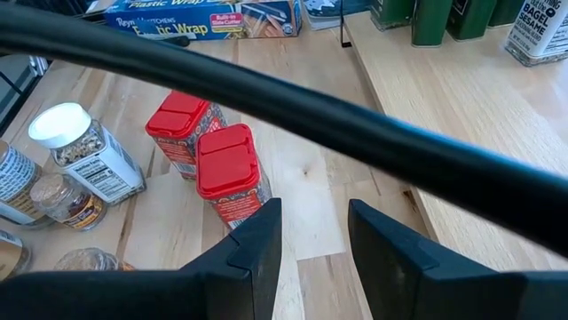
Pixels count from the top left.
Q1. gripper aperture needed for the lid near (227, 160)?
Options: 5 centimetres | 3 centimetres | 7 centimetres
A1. 5 centimetres

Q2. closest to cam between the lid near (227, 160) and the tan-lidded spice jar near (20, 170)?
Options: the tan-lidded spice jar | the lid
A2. the lid

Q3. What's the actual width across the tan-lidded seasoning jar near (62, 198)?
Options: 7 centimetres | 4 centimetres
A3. 4 centimetres

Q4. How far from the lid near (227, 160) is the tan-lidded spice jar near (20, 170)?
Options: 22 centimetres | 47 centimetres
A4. 22 centimetres

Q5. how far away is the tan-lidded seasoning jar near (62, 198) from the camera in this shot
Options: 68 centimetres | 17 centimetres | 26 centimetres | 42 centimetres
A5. 26 centimetres

